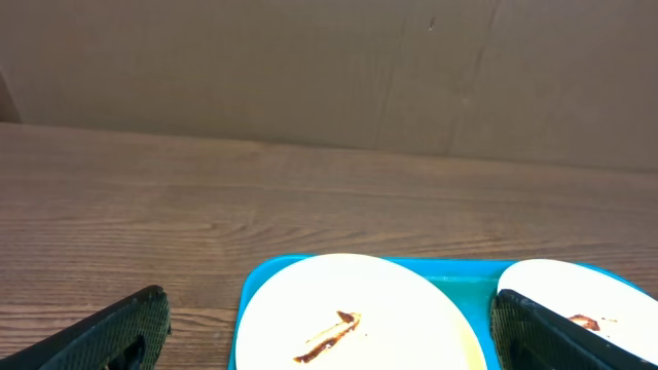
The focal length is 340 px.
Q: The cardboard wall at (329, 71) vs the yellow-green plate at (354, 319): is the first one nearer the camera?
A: No.
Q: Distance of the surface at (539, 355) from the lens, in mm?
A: 75 mm.
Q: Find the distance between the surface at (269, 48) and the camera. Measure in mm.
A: 527 mm.
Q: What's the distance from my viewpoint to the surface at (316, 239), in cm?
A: 38.6 cm.
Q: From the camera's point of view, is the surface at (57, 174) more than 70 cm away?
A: No.
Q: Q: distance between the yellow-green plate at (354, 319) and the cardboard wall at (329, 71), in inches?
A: 15.8 in.
